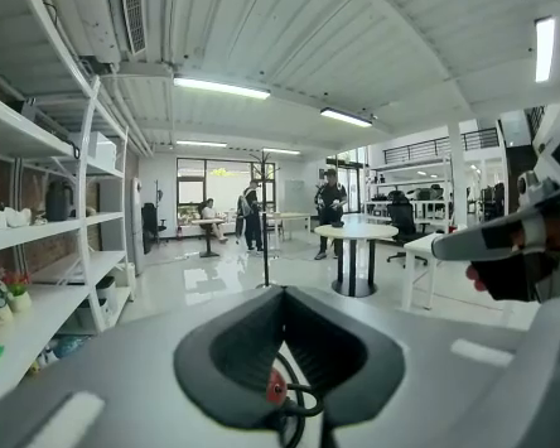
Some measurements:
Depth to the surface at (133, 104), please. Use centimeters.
247.6
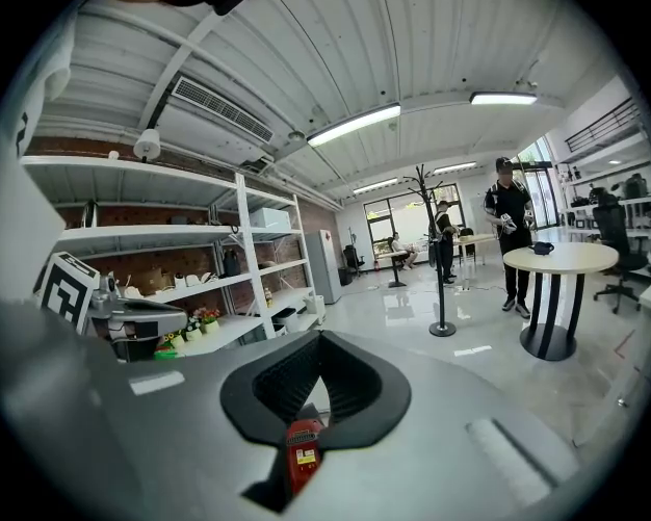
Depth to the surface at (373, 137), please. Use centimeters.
227.7
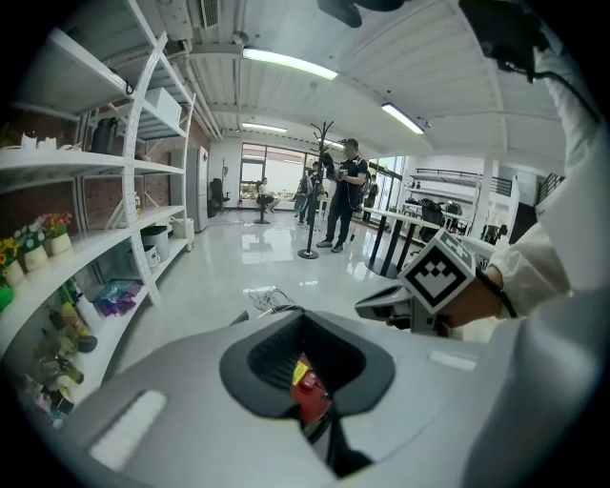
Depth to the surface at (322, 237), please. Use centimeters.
280.4
